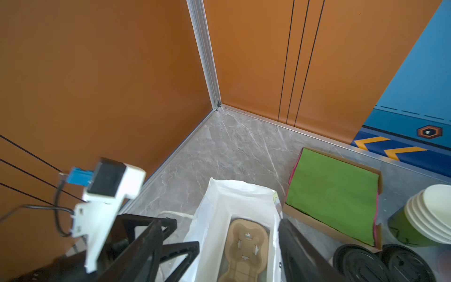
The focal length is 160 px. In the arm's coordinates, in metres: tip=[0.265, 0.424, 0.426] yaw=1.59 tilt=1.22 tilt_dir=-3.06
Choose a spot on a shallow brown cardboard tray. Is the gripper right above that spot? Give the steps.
Shallow brown cardboard tray: at (289, 209)
Spot straight below the gripper: (251, 279)
Offset right in the picture ≈ 0.122 m
Offset up in the picture ≈ 0.138 m
Picture right, in the arm's axes = (cos(yaw), sin(yaw)) = (cos(1.59), sin(1.59)) = (-0.019, 1.000)
Picture up, in the arm's axes = (-sin(yaw), cos(yaw)) = (-1.000, -0.019)
Move = offset right × picture right + offset up × picture up = 0.122 × (-0.019, 1.000) + 0.138 × (-1.000, -0.019) = (-0.140, 0.119) m
Goal = tip + move = (0.265, 0.424) + (-0.140, 0.119) = (0.125, 0.543) m
Length of the move = √((-0.140)² + 0.119²) = 0.184 m
Lined up (within 0.02 m)? 0.184 ≥ 0.02, so no
